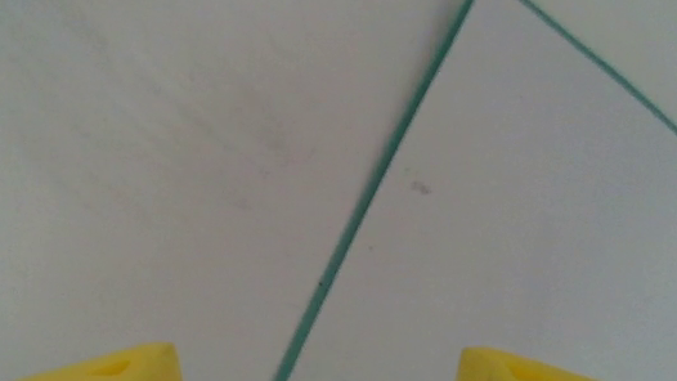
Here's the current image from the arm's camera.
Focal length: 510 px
**Answer true or false: the folder @ (343, 255) is to the left of the files @ (524, 243).**
true

**When the wrist drifts right in the image from above the folder @ (343, 255), is it going toward or away from the files @ (524, 243)?**
toward

